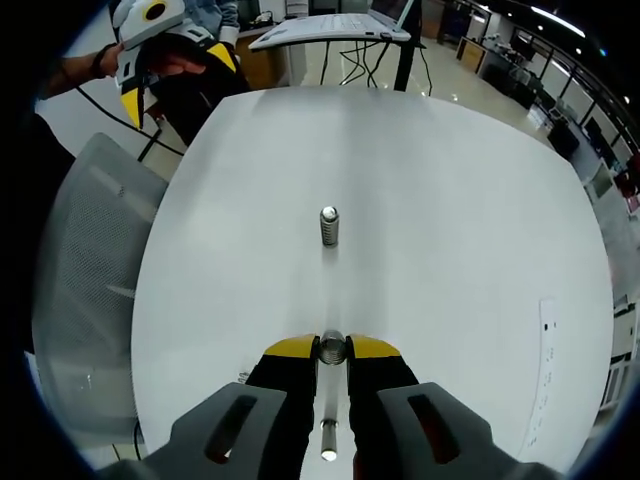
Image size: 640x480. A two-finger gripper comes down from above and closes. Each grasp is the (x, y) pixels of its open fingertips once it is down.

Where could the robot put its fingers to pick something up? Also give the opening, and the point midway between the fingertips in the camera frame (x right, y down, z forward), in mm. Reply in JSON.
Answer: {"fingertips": [[308, 231], [350, 231]], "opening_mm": 37, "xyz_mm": [1, -12, 190]}

